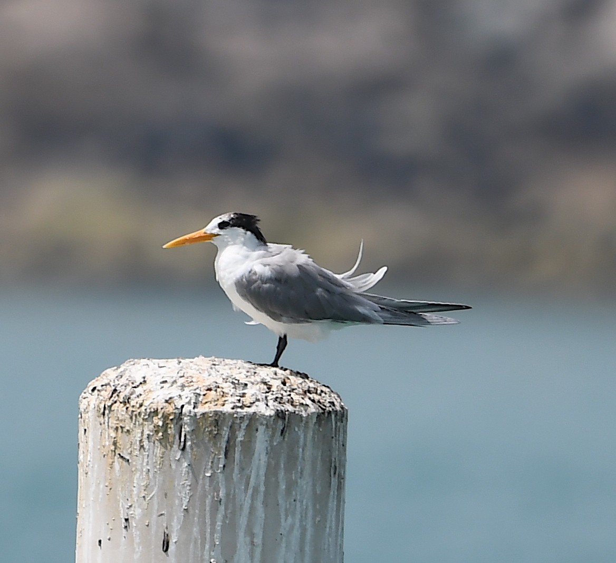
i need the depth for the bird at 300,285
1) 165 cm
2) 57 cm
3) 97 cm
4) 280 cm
1
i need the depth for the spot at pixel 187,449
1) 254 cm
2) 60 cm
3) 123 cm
3
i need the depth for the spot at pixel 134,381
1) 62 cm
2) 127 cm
2
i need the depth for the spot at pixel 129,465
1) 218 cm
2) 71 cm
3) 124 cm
3
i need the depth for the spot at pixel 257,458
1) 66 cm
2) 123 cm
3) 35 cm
2
